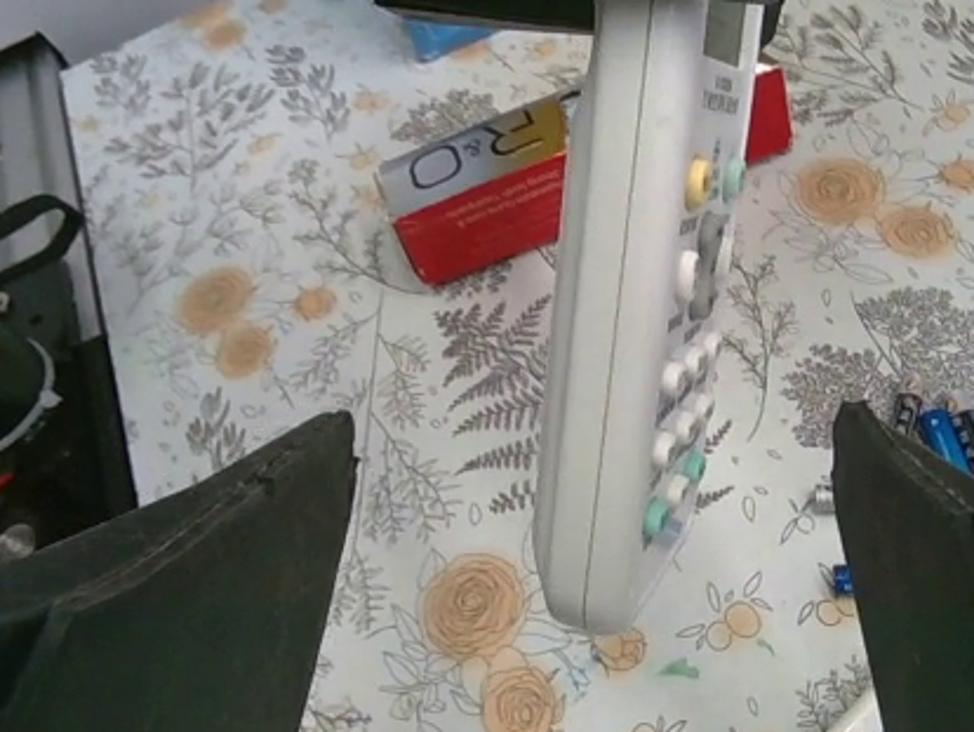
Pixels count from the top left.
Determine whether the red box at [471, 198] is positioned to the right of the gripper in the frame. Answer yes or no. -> no
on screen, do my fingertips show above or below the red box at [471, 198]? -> below
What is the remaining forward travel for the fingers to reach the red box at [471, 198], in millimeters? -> 214
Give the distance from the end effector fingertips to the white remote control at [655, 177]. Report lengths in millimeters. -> 45
